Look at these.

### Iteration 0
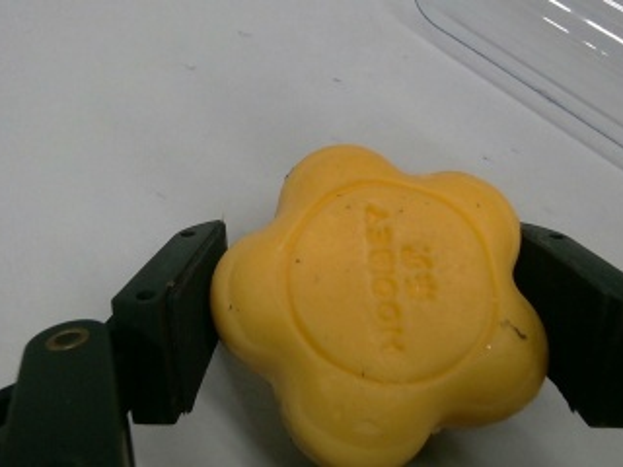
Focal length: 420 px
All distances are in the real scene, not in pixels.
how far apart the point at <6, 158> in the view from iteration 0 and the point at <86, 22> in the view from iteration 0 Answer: 5.6 centimeters

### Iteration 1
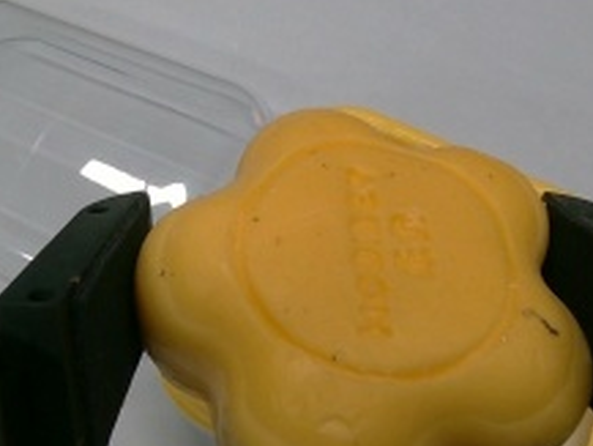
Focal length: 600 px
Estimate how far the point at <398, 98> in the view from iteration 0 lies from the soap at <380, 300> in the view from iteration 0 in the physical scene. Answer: 9.1 centimeters
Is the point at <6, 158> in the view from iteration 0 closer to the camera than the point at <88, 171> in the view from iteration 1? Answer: Yes
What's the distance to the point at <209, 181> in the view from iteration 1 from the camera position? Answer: 19.7 centimeters
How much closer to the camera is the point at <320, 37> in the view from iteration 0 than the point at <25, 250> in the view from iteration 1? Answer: 4.1 centimeters
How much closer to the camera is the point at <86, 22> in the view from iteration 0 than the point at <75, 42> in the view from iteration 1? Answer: 8.3 centimeters
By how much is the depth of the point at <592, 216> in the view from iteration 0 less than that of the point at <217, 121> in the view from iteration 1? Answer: 9.1 centimeters
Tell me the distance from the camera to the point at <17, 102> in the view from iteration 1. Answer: 21.4 centimeters
